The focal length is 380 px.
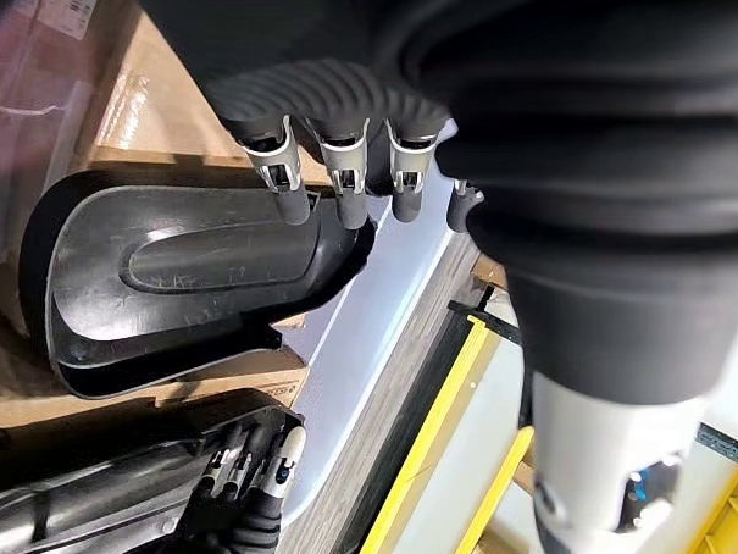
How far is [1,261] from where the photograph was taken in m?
0.238

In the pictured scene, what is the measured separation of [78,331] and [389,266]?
32.4 centimetres

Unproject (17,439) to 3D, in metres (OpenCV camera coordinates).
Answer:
(-0.228, 0.106, 0.243)

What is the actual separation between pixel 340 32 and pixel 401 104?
2.9 cm

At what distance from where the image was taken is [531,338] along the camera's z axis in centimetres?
6.4

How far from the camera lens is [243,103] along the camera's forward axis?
9.6 cm

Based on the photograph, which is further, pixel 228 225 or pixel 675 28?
pixel 228 225

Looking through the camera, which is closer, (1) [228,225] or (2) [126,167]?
(2) [126,167]

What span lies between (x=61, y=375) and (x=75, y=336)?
3.7cm

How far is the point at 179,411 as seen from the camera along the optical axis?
30.5 cm

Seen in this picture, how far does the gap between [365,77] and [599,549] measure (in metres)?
0.100

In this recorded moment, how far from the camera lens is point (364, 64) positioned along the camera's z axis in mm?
77

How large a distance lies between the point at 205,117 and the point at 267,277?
0.138 m

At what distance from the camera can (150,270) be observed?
26.2 centimetres

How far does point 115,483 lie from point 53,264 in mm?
168

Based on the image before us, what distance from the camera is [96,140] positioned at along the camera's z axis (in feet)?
0.706

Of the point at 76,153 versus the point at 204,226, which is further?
the point at 204,226

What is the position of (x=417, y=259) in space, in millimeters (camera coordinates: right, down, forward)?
(60, -22, 474)

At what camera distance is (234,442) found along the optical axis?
0.955 feet

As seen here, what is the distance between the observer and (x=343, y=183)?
0.547 feet

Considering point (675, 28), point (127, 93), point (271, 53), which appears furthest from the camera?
point (127, 93)

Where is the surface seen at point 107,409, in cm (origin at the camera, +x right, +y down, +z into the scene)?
(-19.0, 9.7, 27.5)

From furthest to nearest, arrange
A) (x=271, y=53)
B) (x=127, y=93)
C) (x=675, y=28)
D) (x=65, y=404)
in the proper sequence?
(x=65, y=404), (x=127, y=93), (x=271, y=53), (x=675, y=28)
